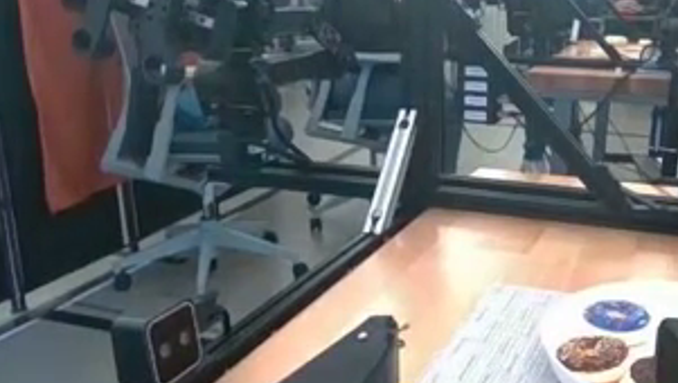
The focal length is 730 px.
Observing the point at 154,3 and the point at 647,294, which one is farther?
the point at 154,3

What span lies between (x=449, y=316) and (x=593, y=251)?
0.21 m

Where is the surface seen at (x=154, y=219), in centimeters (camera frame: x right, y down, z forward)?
(-73.7, 12.2, 312.9)

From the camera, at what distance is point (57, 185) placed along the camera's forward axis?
2668 millimetres

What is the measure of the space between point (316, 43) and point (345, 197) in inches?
13.23

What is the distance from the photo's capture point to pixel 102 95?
9.084 feet

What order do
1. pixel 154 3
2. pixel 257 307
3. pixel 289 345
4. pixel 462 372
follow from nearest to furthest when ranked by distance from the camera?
pixel 462 372 → pixel 289 345 → pixel 257 307 → pixel 154 3

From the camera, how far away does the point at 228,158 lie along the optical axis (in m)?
0.94

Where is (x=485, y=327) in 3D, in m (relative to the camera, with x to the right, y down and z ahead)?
(0.110, 0.103, 0.538)

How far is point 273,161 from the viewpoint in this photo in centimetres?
94.0

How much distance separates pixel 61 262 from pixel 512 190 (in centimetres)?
229.6

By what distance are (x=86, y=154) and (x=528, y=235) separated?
228.7 cm

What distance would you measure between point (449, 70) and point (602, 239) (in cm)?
24.3

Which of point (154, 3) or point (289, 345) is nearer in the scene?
point (289, 345)

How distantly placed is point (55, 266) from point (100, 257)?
0.20 metres

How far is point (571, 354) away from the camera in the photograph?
0.45m

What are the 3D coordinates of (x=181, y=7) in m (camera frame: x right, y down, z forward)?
(-0.164, -0.195, 0.837)

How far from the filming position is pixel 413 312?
1.874ft

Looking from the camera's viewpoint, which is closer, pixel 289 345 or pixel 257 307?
pixel 289 345

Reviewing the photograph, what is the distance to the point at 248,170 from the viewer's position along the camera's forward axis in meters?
0.94

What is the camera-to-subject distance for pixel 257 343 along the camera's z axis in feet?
1.76

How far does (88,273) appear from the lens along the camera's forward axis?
2.86m

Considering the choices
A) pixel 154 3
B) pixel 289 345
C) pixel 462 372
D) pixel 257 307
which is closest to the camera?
pixel 462 372
